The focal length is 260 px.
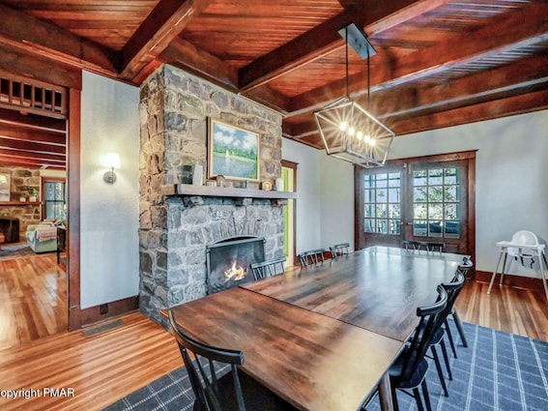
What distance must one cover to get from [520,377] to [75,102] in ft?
15.5

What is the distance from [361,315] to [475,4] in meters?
2.65

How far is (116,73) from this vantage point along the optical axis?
2.86 metres

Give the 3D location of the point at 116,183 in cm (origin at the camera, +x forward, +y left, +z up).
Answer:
(294, 186, 26)

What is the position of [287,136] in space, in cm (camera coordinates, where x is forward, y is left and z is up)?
(532, -26, 142)

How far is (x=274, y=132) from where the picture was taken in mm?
4059

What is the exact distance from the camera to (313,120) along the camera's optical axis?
495 cm

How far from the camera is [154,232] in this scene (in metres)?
2.86

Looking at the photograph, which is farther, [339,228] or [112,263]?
[339,228]

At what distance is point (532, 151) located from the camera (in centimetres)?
409

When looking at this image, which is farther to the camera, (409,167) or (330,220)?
(330,220)

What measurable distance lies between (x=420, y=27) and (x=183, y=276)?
134 inches

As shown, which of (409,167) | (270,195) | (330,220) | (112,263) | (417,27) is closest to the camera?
(417,27)

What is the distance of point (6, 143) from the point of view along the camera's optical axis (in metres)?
5.33

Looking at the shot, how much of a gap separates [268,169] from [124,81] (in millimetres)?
2154

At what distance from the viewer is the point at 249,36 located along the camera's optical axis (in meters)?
2.56

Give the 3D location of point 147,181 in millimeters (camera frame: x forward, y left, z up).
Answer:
(2969, 1505, 286)

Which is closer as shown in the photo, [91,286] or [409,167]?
[91,286]

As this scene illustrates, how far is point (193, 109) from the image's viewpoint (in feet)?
9.61

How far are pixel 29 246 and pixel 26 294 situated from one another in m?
4.93

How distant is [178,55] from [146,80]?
2.35ft

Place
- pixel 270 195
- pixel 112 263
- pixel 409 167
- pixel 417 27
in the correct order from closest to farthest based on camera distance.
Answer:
pixel 417 27 < pixel 112 263 < pixel 270 195 < pixel 409 167

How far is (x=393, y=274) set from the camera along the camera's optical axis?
7.33 ft
